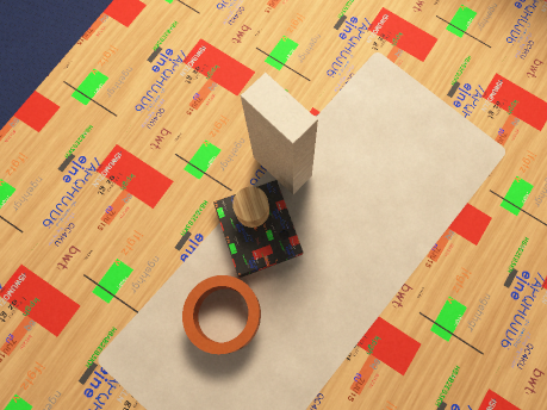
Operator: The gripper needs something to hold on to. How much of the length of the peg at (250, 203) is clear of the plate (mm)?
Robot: 48
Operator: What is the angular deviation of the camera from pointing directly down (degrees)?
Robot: 13
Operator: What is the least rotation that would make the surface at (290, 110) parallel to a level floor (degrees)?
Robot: 0
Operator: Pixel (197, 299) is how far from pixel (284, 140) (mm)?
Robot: 284
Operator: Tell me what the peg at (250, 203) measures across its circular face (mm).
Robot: 50
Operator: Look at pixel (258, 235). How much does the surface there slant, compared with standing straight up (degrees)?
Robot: 90
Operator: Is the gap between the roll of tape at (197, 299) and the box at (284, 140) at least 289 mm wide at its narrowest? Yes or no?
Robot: No
